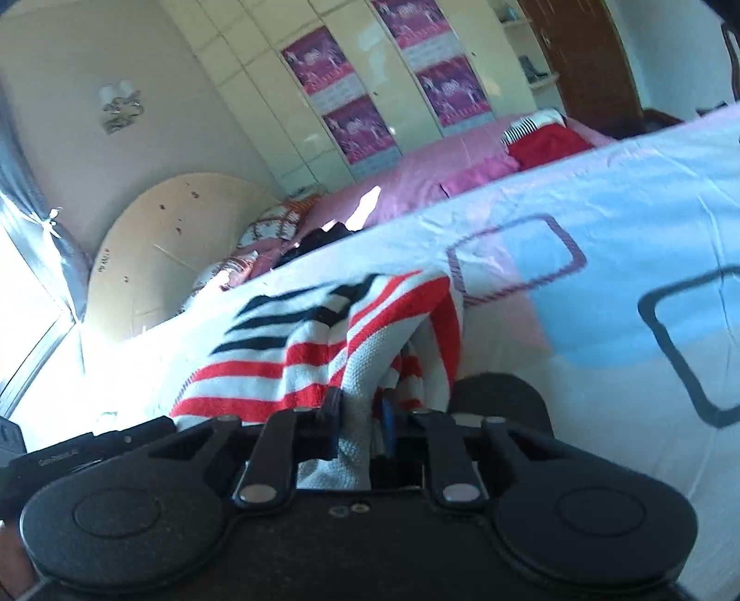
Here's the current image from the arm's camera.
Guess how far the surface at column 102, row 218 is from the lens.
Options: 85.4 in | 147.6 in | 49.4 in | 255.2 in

49.4 in

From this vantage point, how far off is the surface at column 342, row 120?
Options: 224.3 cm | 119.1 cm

224.3 cm

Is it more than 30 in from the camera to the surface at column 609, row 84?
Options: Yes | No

Yes

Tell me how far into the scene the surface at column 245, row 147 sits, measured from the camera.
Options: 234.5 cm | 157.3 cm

234.5 cm

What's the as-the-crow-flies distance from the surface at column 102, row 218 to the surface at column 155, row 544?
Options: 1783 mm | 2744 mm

1783 mm

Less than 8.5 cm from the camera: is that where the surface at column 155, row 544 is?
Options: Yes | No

Yes

